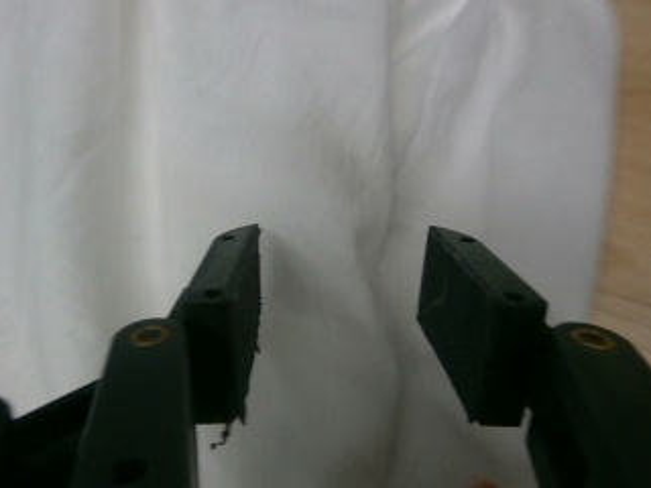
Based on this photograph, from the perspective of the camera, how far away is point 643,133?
14.1cm

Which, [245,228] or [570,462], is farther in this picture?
[245,228]

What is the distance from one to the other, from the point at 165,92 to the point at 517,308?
0.499 ft

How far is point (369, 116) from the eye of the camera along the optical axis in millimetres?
154

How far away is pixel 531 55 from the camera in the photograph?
0.16 metres

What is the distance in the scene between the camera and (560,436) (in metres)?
0.07

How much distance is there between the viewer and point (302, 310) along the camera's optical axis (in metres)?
0.13

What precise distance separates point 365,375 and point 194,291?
2.69 inches

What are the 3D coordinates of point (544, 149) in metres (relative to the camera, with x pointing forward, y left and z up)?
(0.143, -0.068, 0.030)

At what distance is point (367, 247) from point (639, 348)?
0.07 m

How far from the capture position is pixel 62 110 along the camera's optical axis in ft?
0.55

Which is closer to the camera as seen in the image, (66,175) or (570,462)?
(570,462)

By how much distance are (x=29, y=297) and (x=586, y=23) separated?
222 mm

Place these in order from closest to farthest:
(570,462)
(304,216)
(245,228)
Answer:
(570,462) → (245,228) → (304,216)

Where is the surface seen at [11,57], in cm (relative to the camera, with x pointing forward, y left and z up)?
(19.0, 14.2, 8.4)

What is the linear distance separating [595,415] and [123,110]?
0.581 feet

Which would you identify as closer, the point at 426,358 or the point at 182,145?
the point at 426,358

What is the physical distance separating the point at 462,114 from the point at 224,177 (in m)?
0.08

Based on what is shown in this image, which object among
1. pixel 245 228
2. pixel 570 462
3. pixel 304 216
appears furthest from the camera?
pixel 304 216

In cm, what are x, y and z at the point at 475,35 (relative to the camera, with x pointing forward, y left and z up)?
(16.7, -5.5, 7.7)

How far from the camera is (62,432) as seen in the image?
0.190ft

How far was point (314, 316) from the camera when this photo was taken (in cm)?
12.4

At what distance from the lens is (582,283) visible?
5.03 inches
